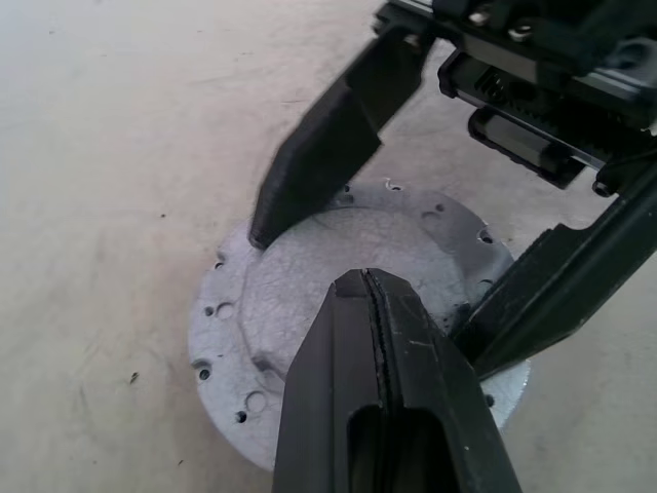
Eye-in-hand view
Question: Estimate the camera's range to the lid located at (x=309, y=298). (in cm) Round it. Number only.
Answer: 12

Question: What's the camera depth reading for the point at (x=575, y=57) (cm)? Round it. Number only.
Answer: 7

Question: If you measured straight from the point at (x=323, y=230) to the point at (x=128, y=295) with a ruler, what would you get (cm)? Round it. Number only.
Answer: 9

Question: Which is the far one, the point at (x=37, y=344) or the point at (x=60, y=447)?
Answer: point at (x=37, y=344)

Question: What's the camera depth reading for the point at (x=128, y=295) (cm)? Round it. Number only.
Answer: 17

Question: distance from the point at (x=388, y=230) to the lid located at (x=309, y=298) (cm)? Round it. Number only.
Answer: 3

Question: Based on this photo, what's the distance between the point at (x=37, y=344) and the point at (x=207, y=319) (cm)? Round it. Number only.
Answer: 9

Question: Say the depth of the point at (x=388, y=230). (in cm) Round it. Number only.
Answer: 13

